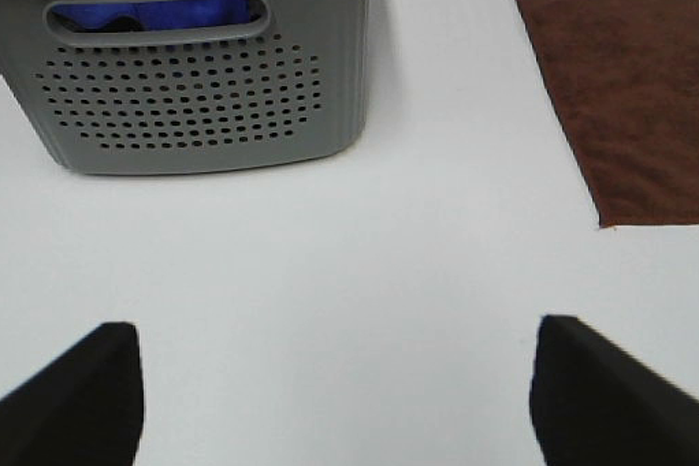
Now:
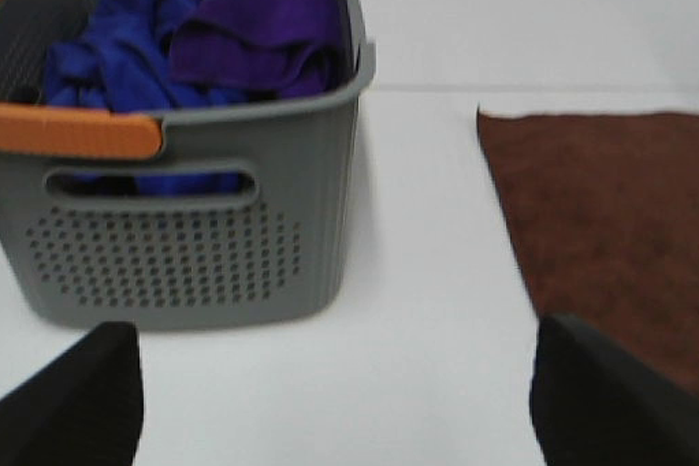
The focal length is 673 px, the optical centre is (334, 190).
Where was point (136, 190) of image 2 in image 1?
[141, 22]
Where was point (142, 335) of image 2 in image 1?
[167, 182]
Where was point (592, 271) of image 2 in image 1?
[627, 100]
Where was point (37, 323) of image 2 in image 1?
[60, 173]
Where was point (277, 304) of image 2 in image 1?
[300, 143]
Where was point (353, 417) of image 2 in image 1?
[381, 250]
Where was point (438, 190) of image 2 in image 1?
[463, 29]
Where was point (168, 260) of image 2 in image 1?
[185, 99]
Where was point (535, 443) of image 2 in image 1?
[565, 266]
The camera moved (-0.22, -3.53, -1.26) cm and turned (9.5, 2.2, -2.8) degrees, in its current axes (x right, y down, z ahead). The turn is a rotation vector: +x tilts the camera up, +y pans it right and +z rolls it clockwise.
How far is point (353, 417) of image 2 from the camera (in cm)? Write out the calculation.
In image 1: (381, 250)
Lens distortion: small
Without the rotation = (381, 250) rotated by (-9.5, -2.2, 2.8) degrees = (350, 367)
Shift in y = 367 - 417 = -50 px
Pixels from centre = 367 - 190 = 177 px
Depth = (focal length · move down - pixels from centre · move ahead) / shift = (673 · (-3.53) - 177 · (-1.26)) / (-50) = (-2375.69 - (-223.02)) / (-50) = -2152.67 / (-50) = 43.1 cm
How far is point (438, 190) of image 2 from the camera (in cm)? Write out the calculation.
In image 1: (463, 29)
Lens distortion: small
Without the rotation = (463, 29) rotated by (-9.5, -2.2, 2.8) degrees = (438, 150)
Shift in y = 150 - 190 = -40 px
Pixels from centre = 150 - 190 = -40 px
Depth = (focal length · move down - pixels from centre · move ahead) / shift = (673 · (-3.53) - (-40) · (-1.26)) / (-40) = (-2375.69 - 50.4) / (-40) = -2426.09 / (-40) = 60.7 cm
